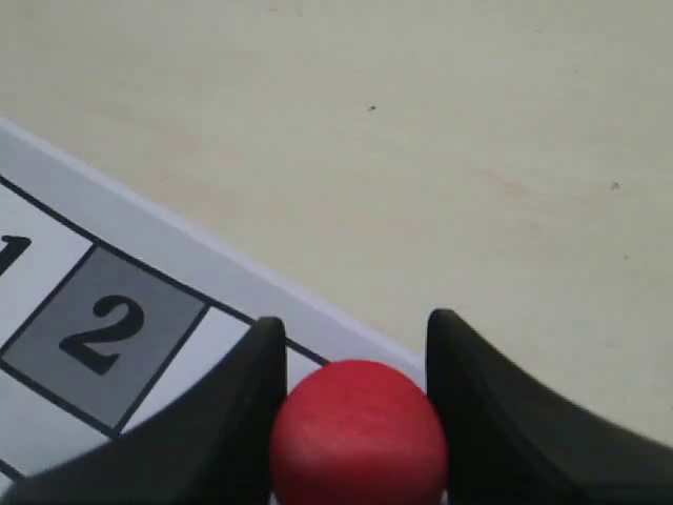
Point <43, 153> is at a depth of 197mm.
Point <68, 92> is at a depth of 211mm.
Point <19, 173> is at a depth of 193mm.
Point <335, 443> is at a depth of 92mm.
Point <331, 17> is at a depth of 234mm.
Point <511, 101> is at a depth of 211mm.
